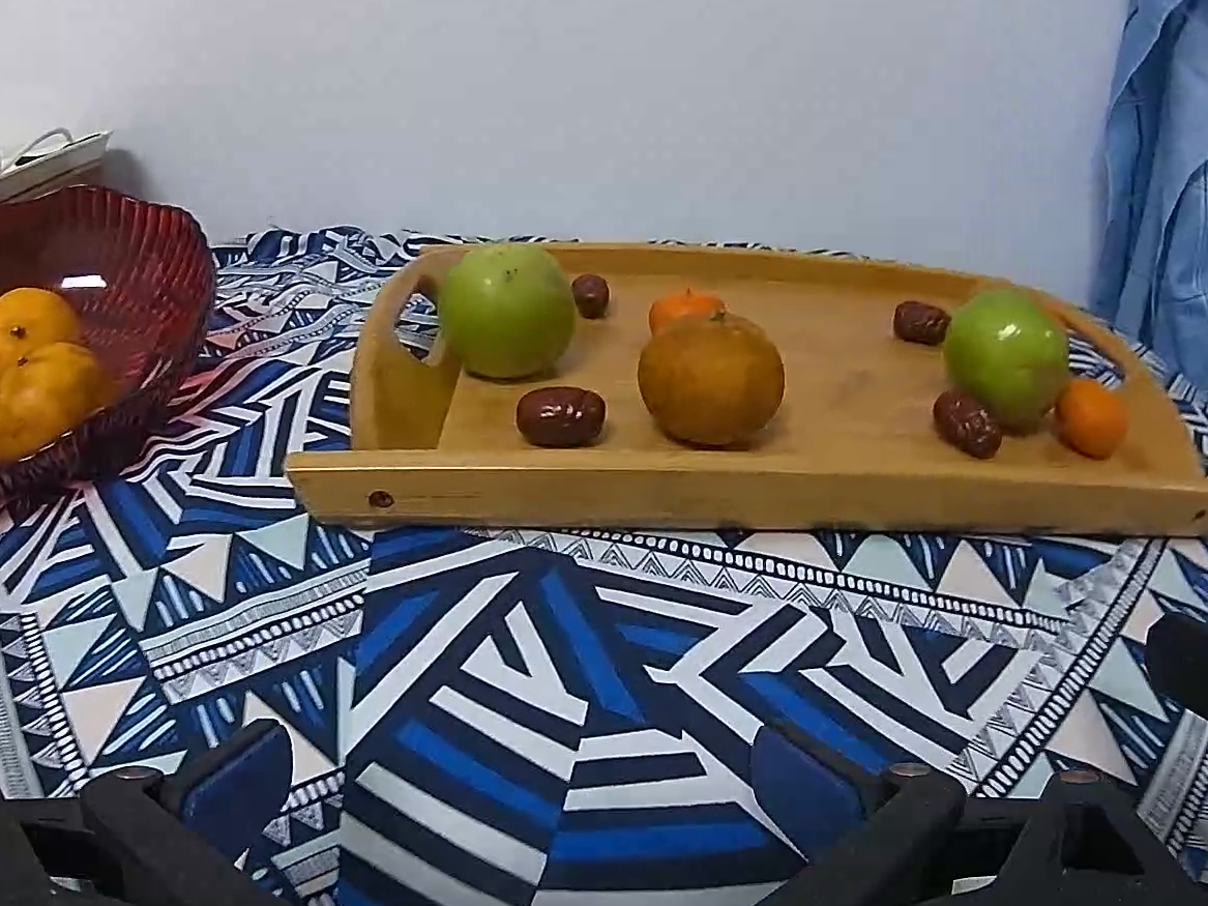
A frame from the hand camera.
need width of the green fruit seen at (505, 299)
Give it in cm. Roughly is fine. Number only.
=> 6
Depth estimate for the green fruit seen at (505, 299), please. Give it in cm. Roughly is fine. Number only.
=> 29
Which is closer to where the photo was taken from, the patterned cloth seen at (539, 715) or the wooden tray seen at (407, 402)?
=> patterned cloth
